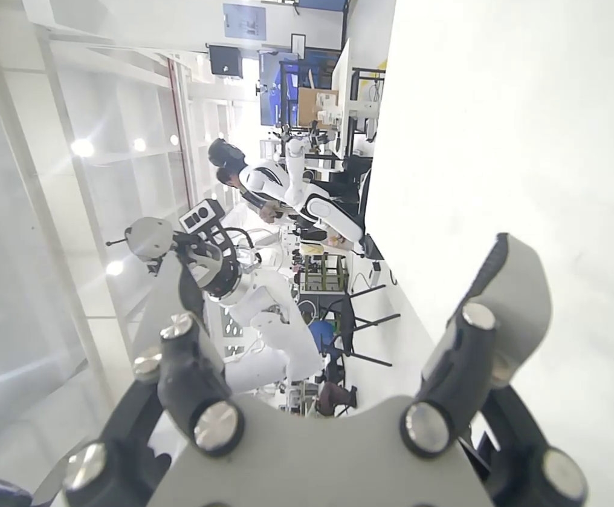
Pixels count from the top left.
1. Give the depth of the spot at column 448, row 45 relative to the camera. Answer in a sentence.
The camera is 0.3 m from the spot at column 448, row 45.
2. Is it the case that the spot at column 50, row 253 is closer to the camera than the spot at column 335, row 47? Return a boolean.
true
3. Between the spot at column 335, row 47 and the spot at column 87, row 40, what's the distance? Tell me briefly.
Approximately 3.0 m.
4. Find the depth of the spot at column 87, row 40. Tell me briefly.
Estimated at 3.3 m.
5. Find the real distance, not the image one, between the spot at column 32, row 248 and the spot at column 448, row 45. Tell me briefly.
Around 4.1 m, point to point.
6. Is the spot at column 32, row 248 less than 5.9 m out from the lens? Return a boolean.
true
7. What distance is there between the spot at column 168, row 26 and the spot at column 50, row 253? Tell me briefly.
3.0 m
